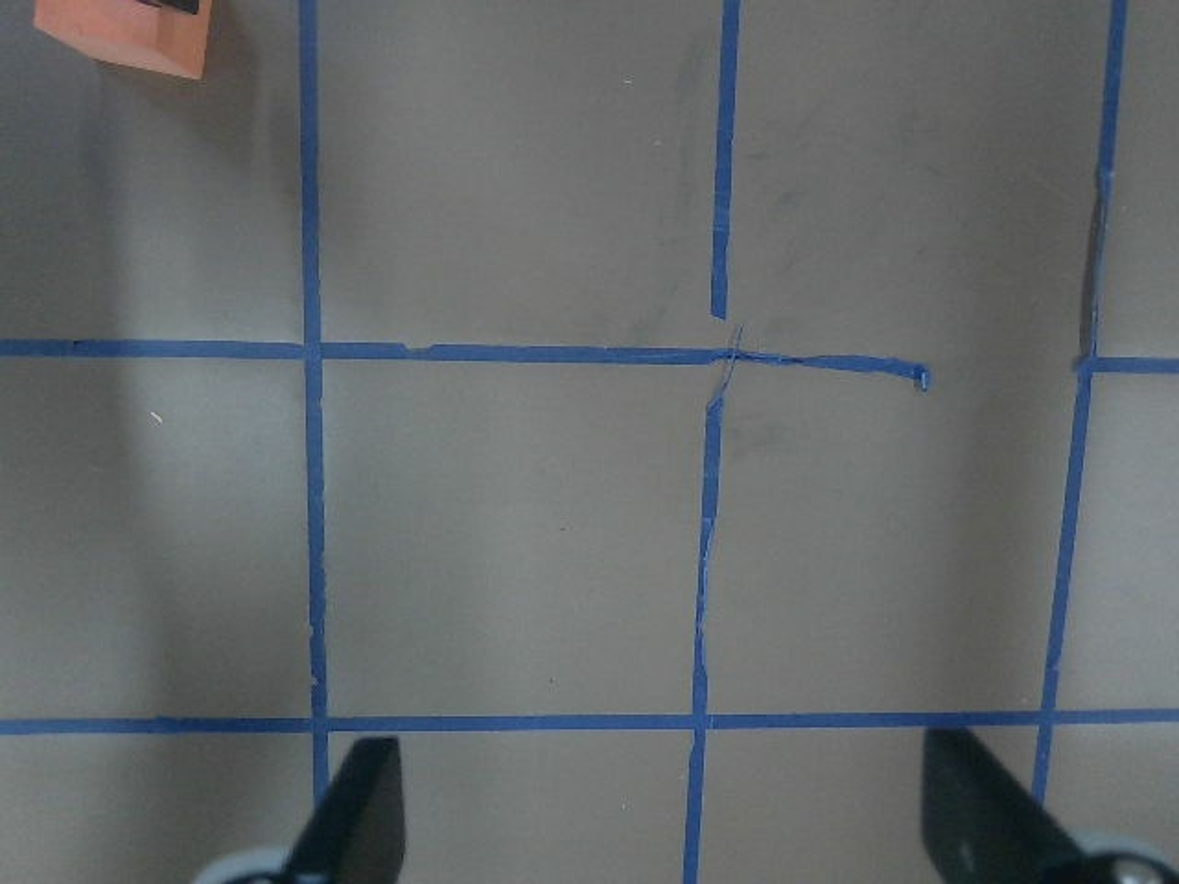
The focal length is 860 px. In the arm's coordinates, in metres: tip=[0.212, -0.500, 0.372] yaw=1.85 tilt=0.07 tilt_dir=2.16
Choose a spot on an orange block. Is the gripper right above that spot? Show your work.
Orange block: pixel (124, 32)
Going straight down, the gripper lands at: (577, 489)
Offset right in the image ≈ -0.224 m
Offset up in the image ≈ 0.245 m
Image right, in the arm's axes = (cos(yaw), sin(yaw)) = (cos(1.85), sin(1.85)) = (-0.276, 0.961)
Image up, in the arm's axes = (-sin(yaw), cos(yaw)) = (-0.961, -0.276)
Move = offset right × image right + offset up × image up = -0.224 × (-0.276, 0.961) + 0.245 × (-0.961, -0.276) = (-0.174, -0.283) m
Goal = tip + move = (0.212, -0.500) + (-0.174, -0.283) = (0.038, -0.783) m
Distance to move = √((-0.174)² + (-0.283)²) = 0.332 m
Lined up (within 0.02 m)? 0.332 ≥ 0.02, so no
